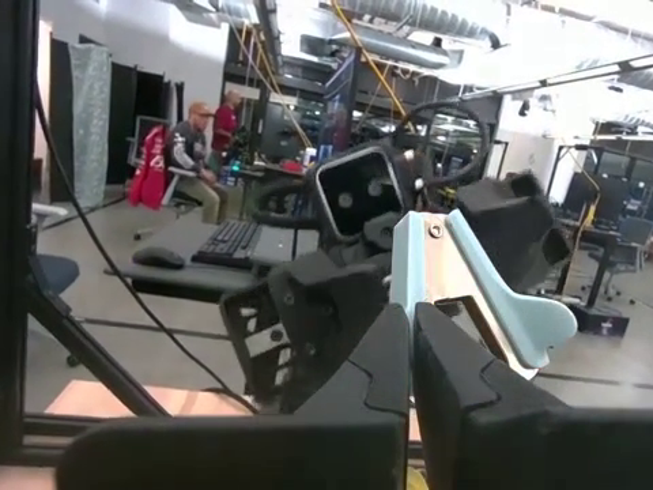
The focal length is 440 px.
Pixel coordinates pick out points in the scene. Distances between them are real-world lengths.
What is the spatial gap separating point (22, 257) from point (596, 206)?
190.72 inches

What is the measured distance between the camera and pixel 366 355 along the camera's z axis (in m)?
0.075

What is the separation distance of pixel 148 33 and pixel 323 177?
611.1cm

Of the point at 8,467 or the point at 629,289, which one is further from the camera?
the point at 629,289

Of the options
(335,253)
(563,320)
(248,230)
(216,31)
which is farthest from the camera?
(216,31)

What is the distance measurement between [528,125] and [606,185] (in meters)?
1.506

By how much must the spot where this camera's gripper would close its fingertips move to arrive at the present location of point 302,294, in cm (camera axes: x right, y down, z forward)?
(-3.1, 0.4, 10.0)

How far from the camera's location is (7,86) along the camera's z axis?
450 millimetres

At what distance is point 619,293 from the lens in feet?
17.021

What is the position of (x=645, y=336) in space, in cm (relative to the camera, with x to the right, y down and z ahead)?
(324.9, 93.7, 416.6)

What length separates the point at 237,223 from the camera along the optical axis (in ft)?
4.985

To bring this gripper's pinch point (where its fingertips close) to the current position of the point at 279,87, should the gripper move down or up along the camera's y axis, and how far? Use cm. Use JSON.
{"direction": "up", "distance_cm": 190.2}

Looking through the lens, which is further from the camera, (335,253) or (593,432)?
(335,253)

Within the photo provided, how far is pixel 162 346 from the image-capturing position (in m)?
2.592

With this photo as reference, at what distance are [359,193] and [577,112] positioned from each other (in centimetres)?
604.2

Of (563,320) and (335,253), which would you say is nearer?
(563,320)

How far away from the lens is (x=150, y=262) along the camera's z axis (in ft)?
3.676

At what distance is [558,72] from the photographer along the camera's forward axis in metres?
4.860

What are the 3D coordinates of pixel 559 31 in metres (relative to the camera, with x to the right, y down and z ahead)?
(2.556, -2.336, 4.584)

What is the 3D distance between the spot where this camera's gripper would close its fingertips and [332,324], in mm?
103

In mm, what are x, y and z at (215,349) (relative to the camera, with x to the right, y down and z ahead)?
(-650, 618, 2678)

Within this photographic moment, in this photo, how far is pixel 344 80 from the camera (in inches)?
43.91

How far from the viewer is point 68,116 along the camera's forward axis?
461.9 cm

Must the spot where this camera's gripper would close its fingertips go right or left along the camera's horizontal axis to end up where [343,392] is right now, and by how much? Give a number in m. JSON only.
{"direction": "left", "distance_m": 0.018}

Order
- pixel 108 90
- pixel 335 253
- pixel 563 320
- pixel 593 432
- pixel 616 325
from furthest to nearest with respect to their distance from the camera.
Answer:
pixel 108 90, pixel 616 325, pixel 335 253, pixel 563 320, pixel 593 432

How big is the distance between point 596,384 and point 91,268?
3809mm

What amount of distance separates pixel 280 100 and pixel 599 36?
11.776 feet
